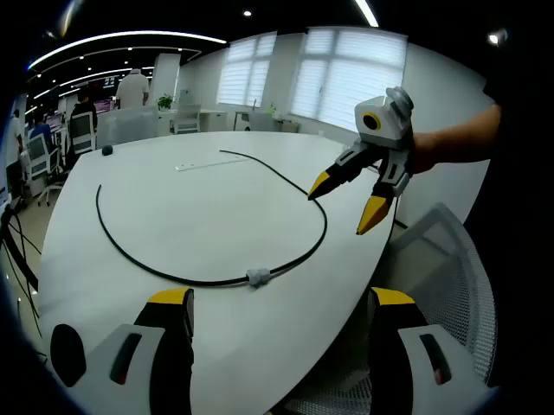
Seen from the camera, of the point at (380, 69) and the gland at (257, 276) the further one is the point at (380, 69).
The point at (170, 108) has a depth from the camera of two hundred ninety-two centimetres.
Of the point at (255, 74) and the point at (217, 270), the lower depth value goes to the point at (217, 270).
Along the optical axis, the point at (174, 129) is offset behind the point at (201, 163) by two hundred twenty-three centimetres.
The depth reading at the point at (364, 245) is thirty-seven centimetres.
